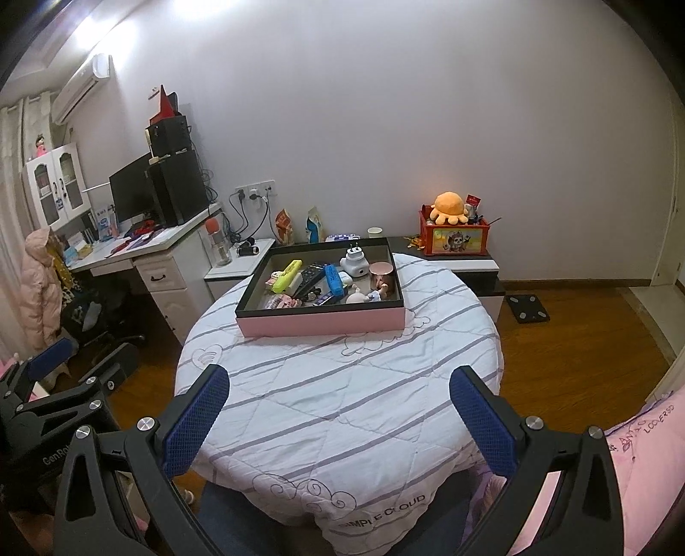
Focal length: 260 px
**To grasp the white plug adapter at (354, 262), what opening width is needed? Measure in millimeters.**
55

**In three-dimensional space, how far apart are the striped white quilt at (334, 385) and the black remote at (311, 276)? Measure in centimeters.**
27.0

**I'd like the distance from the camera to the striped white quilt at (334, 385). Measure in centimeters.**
35.2

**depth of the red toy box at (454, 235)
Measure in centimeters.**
114.7

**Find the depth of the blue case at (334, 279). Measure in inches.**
19.8

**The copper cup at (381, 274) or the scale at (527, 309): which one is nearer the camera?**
copper cup

